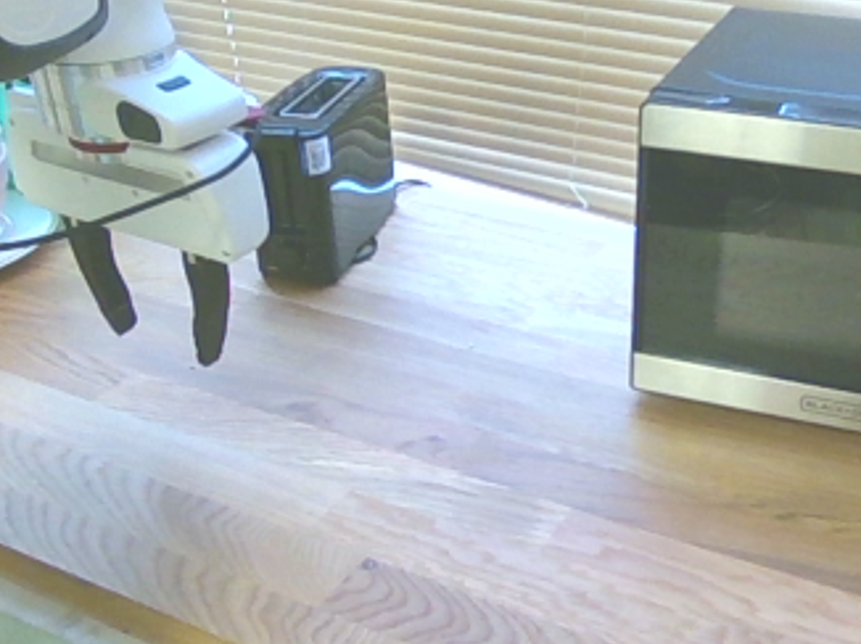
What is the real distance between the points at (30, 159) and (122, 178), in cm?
8.5
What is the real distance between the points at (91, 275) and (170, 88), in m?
0.188
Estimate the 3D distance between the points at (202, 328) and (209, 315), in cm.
1.0
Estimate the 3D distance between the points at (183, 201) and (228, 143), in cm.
4.7
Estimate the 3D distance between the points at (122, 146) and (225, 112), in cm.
7.3
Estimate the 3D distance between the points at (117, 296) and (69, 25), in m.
0.253
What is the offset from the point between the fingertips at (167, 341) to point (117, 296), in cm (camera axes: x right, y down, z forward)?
-3.6, -3.2, 0.0
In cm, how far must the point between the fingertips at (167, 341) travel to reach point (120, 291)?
5.0
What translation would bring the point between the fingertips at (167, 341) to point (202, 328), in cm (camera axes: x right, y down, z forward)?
4.1, -1.0, -4.4
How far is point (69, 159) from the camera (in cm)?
68.9
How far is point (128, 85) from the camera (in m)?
0.620
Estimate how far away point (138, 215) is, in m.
0.677
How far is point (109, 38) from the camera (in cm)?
60.7
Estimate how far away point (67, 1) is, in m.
0.550
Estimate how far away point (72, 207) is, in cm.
70.6
